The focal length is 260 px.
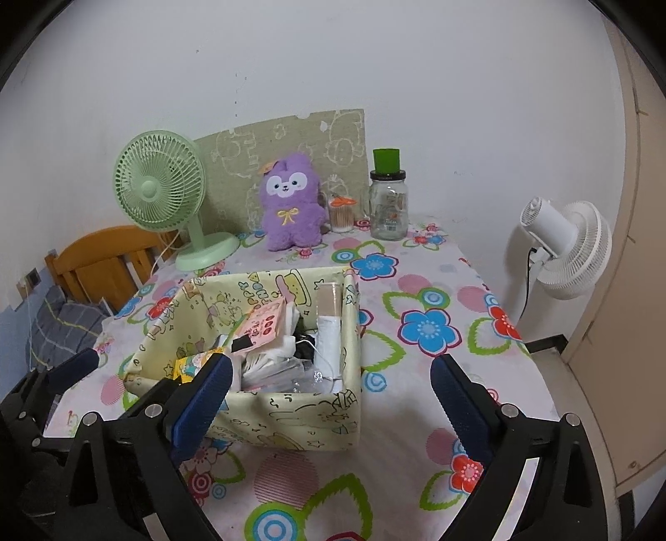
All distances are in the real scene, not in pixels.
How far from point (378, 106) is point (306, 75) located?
179mm

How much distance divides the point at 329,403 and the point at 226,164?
0.62 meters

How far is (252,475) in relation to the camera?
0.567 ft

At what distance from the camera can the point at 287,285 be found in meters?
0.27

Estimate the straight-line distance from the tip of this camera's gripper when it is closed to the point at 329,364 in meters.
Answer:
0.12

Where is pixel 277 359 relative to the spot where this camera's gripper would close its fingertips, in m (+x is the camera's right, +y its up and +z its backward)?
(-0.044, -0.023, -0.067)

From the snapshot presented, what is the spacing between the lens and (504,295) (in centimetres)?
75.5

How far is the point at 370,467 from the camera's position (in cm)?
17.4

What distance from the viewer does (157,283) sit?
48.5 centimetres

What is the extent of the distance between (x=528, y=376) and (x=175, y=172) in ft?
1.99

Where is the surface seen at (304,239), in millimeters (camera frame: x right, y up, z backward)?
(-54, 93, -514)

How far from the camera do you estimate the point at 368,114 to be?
488 millimetres

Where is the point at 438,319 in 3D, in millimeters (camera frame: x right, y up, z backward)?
(139, -45, -310)

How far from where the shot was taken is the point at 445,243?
480 millimetres

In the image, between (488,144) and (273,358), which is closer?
(273,358)

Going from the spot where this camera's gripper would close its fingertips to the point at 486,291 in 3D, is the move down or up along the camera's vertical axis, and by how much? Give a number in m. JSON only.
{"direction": "up", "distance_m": 0.027}

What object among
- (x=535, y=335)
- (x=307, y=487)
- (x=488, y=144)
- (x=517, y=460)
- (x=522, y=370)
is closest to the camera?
(x=517, y=460)

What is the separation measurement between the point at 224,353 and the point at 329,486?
5.64 inches

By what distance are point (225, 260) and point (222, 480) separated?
45.0cm

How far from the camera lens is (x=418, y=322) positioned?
312 millimetres

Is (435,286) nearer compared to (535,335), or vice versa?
(435,286)

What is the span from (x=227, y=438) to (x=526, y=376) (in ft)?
1.03

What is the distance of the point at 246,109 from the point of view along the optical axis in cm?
47.8

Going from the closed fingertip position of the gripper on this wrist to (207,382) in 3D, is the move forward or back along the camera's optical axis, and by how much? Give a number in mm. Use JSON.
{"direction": "back", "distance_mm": 45}

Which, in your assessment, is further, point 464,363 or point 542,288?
point 542,288

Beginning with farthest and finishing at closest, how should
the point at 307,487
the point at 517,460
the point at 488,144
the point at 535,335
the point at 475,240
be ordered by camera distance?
the point at 535,335
the point at 475,240
the point at 488,144
the point at 307,487
the point at 517,460

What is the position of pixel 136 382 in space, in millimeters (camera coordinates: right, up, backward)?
(-152, -76, -147)
